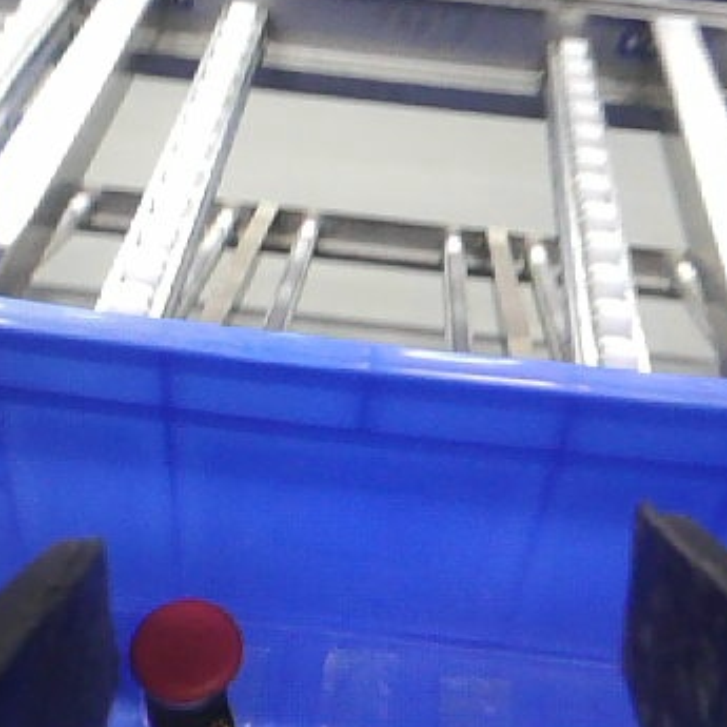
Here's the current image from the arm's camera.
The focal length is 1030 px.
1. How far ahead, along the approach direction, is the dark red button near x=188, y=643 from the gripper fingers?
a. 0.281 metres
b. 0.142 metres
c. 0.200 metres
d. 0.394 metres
c
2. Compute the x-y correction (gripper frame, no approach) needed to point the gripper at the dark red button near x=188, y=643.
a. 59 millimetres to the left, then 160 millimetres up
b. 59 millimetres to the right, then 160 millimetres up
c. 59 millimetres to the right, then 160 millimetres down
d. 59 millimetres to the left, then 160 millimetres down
d
